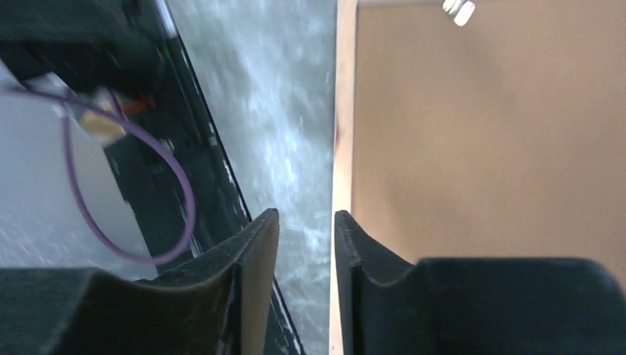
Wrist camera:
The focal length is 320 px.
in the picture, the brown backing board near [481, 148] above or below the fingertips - above
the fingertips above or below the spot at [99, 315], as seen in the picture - above
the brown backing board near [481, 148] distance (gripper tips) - 6.7 inches
